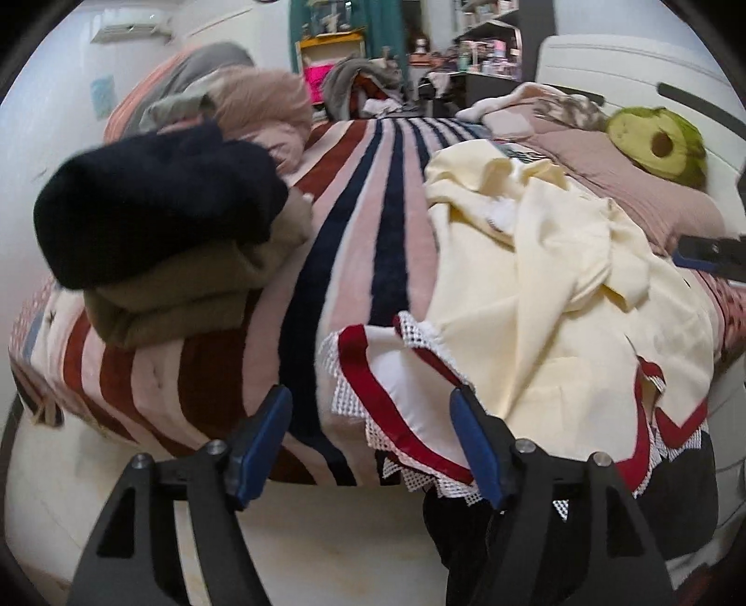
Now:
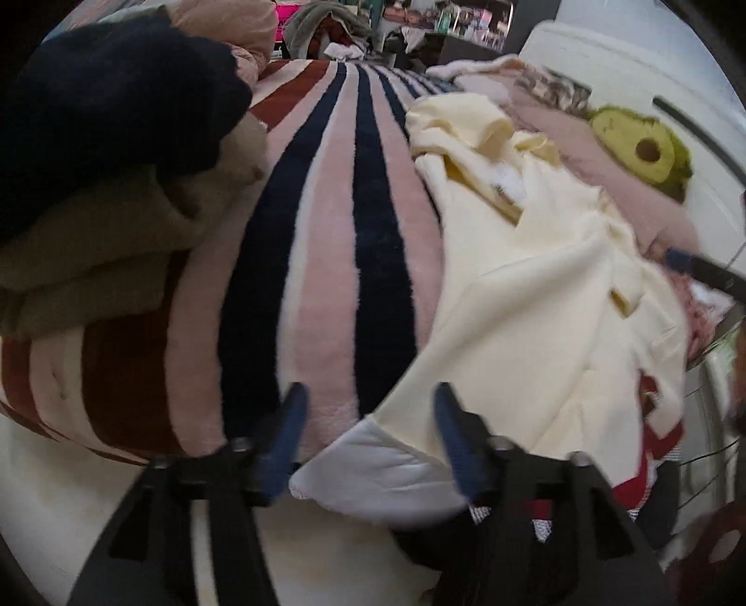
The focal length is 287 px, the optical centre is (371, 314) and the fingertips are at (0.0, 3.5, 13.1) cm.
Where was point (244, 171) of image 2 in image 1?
[293, 238]
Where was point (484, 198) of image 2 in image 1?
[482, 232]
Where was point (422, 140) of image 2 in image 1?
[430, 193]
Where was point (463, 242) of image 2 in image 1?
[452, 270]
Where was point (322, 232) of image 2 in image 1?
[350, 274]
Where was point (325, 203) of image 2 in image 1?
[354, 254]
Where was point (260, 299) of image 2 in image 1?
[306, 320]
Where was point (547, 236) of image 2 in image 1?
[535, 253]
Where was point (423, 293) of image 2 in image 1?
[417, 309]
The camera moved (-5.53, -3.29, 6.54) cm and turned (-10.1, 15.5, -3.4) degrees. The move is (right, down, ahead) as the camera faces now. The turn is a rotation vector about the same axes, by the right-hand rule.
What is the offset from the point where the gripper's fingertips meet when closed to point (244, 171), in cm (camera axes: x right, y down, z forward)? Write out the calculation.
Match in image 1: (293, 238)
Lens distortion: too large to triangulate
Depth by eye ≈ 15.7 cm
Right of the camera ≈ -8.3 cm
Down from the camera ≈ -9.3 cm
Offset = (right, down, depth) - fingertips = (-8.3, -9.3, 15.7) - (0.0, 3.5, 13.1) = (-8.3, -12.8, 2.6) cm
Between the fingers? no
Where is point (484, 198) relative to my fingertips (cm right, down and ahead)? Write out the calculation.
Match in image 1: (482, 232)
Lens distortion: large, but it mostly cancels out here
With the camera's turn undone = (482, 232) rotated by (10.1, -15.5, 3.4) degrees = (410, 186)
Parallax in x = 410 - 484 = -74 px
Pixels from centre = 410 - 371 = 39 px
Depth = (focal length * move right - pixels from centre * move ahead) / parallax = (287 * (-5.53) - 39 * 6.54) / (-74) = (-1587.11 - 255.06) / (-74) = -1842.17 / (-74) = 24.9 cm
Right of the camera ≈ 11.1 cm
Down from the camera ≈ -11.4 cm
Offset = (right, down, depth) - fingertips = (11.1, -11.4, 24.9) - (0.0, 3.5, 13.1) = (11.1, -14.9, 11.8) cm
Between the fingers? no
